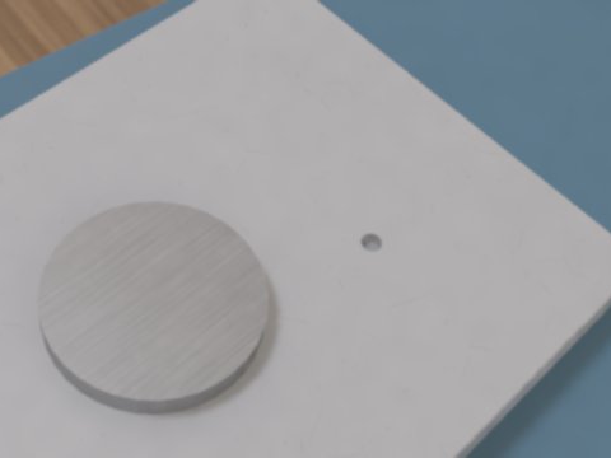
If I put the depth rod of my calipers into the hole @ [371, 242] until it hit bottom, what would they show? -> 0.4 centimetres.
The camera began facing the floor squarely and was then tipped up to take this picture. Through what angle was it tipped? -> 34 deg.
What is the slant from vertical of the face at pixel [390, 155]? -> 90 deg.
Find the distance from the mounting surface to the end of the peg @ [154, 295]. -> 0.8 centimetres.
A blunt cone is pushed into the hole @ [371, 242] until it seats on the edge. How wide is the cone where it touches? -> 0.6 centimetres.
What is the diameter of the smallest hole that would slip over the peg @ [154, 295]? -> 5.4 centimetres.
